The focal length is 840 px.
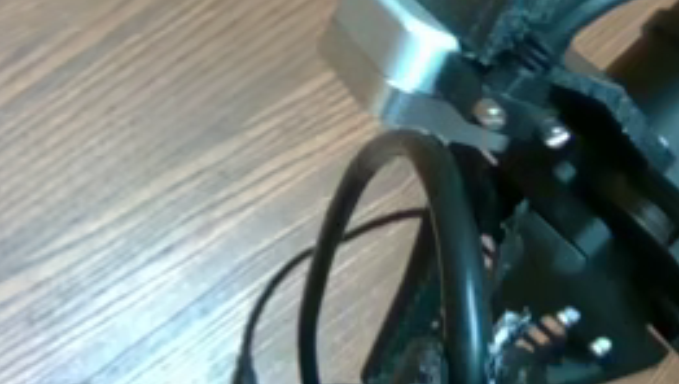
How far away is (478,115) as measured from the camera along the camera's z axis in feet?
0.595

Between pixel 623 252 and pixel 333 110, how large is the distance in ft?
1.206

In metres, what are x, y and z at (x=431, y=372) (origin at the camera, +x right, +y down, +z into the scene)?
(0.009, 0.018, 0.085)

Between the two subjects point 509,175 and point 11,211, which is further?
point 11,211

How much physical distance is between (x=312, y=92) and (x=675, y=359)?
29.1cm

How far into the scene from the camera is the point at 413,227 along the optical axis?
535 millimetres

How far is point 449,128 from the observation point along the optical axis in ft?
0.614

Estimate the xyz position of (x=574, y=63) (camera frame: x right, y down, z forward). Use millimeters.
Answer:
(54, -29, 186)

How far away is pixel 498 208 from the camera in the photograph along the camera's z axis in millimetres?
228

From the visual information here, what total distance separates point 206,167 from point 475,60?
370mm

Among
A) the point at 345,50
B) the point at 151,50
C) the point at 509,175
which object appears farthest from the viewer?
the point at 151,50

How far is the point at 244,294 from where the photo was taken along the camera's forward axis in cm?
50.2

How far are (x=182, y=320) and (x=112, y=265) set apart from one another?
0.049 m

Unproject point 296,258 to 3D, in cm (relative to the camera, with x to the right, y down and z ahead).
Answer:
(-2.3, 3.7, 51.4)

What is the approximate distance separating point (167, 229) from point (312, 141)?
103 millimetres

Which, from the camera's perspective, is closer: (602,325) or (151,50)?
(602,325)

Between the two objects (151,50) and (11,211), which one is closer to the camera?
(11,211)

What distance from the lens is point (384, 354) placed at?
25.8 cm

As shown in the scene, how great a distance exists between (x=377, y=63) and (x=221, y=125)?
369 millimetres

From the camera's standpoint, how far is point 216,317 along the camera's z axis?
1.623 ft

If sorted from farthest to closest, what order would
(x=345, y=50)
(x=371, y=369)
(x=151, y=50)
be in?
(x=151, y=50) → (x=371, y=369) → (x=345, y=50)

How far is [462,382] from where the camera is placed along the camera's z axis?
86 mm

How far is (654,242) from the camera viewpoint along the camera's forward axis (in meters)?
0.195
